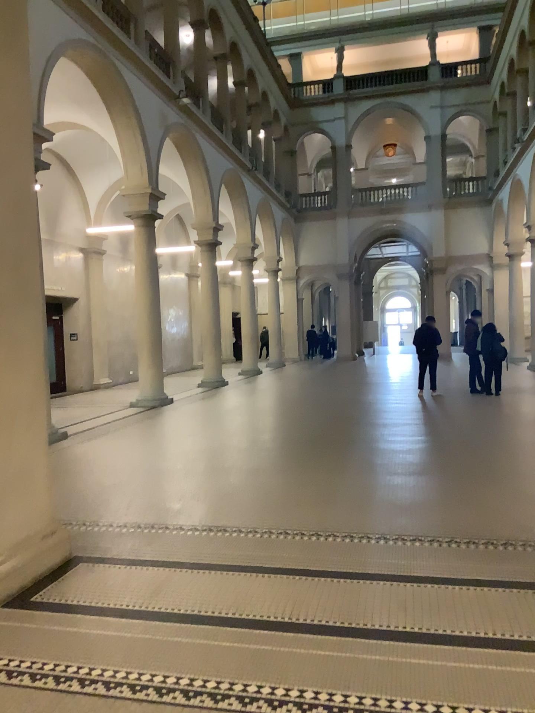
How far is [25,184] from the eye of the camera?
399 centimetres

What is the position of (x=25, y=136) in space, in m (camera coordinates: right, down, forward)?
(-1.64, -1.44, 4.02)

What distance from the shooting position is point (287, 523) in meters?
4.57

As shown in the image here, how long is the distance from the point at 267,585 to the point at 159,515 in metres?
1.51

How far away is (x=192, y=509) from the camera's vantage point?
16.1 ft

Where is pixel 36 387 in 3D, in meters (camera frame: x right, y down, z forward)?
(-1.55, 0.26, 3.99)

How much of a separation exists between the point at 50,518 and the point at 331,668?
238cm

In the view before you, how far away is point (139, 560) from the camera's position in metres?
4.03

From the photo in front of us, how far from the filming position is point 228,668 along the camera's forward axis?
2.71 m

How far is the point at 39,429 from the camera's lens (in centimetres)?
402

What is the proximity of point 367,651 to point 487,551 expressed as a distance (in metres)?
1.53

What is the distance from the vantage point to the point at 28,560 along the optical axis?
147 inches

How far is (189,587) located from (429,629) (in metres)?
1.42

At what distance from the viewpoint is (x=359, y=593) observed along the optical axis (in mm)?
3430

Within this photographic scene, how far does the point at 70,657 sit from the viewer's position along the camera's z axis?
2.84 metres

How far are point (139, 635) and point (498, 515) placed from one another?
2.85m

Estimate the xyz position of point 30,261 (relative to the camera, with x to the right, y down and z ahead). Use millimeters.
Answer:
(-1583, -584, 3967)
